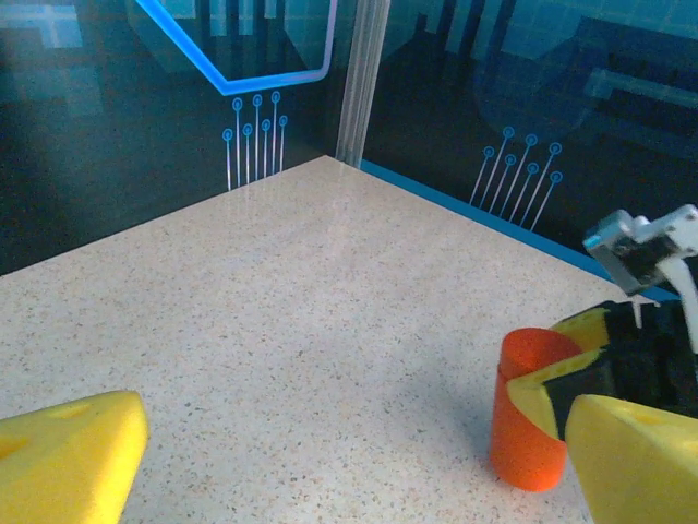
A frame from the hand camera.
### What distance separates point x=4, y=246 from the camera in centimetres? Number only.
41.7

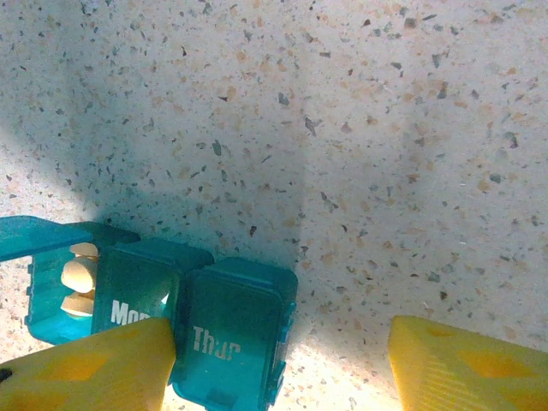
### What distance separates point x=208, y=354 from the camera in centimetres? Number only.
9.4

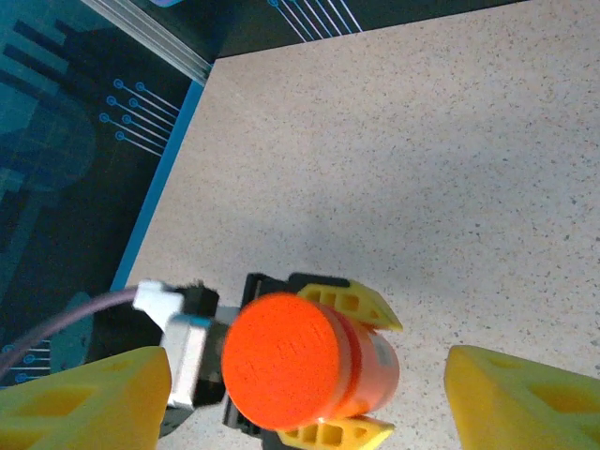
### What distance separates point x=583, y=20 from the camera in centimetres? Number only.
35.2

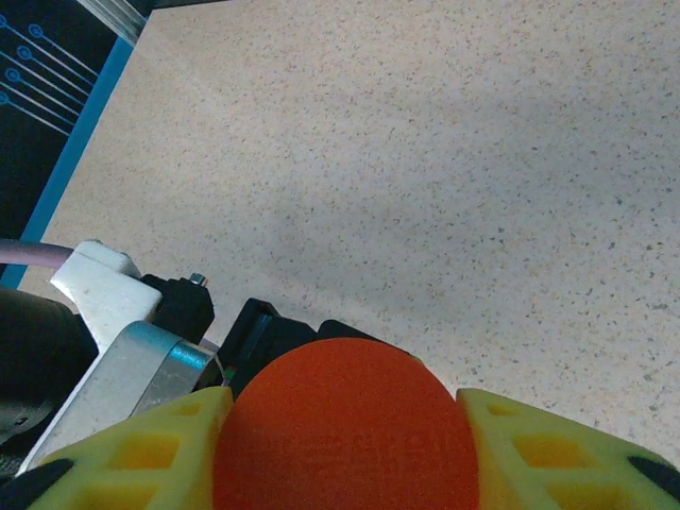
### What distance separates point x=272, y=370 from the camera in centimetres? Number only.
8.1

